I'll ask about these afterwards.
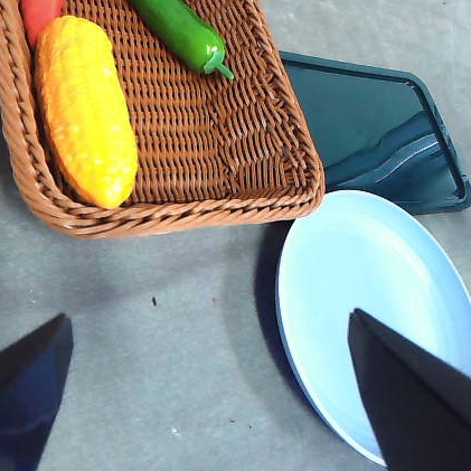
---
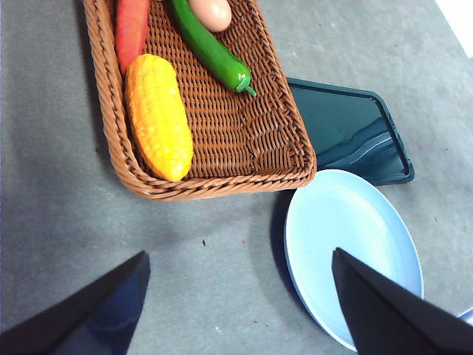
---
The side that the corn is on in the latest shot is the left.
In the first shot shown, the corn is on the left.
